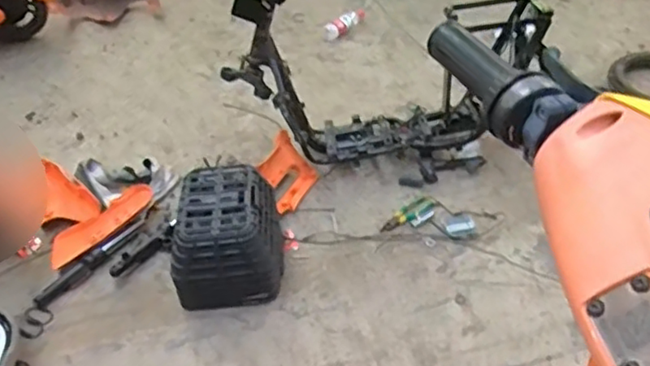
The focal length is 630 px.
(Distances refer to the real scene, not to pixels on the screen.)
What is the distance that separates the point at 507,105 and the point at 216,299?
48.82 inches

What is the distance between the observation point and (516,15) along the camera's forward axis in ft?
6.145

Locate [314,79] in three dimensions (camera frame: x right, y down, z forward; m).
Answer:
(-0.037, -0.381, 2.308)

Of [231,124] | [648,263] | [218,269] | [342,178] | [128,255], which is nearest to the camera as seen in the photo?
[648,263]

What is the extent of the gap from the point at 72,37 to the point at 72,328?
1.363 m

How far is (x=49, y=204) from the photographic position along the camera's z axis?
1781 millimetres

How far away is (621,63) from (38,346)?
2.095 metres

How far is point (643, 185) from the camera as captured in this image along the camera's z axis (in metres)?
0.340

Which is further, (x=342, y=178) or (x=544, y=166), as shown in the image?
(x=342, y=178)

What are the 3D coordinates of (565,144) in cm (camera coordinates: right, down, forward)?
(15.2, -2.4, 39.6)

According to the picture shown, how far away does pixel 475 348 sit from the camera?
1.528 m

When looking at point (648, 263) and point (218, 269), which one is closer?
point (648, 263)

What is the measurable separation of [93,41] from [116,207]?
964 mm

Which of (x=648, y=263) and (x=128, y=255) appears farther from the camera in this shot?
(x=128, y=255)

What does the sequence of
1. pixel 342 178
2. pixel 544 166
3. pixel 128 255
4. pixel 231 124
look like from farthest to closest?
pixel 231 124 → pixel 342 178 → pixel 128 255 → pixel 544 166

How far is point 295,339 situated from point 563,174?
4.077 ft

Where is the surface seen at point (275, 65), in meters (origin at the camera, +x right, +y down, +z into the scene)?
(-0.144, -0.344, 1.838)

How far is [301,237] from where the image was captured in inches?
70.33

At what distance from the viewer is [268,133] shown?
2074 millimetres

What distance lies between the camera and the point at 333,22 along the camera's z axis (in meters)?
2.552

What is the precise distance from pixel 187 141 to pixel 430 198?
0.808m

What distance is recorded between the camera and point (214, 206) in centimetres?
155.1

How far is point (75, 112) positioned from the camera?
2154mm
